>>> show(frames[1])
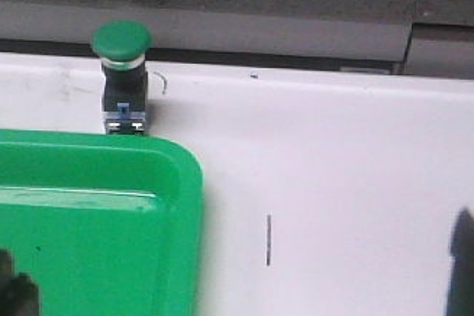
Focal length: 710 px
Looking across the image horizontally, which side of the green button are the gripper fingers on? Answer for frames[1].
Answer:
Right
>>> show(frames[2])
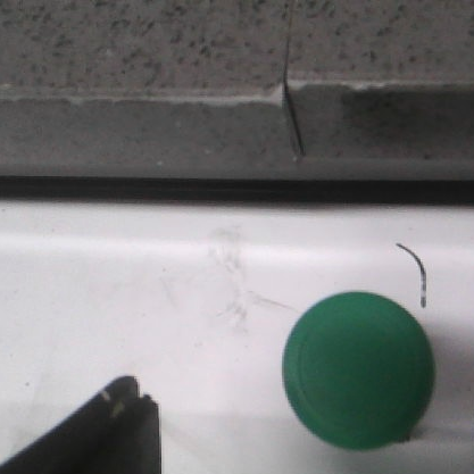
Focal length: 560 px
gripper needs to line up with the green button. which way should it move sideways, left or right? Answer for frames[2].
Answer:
Right
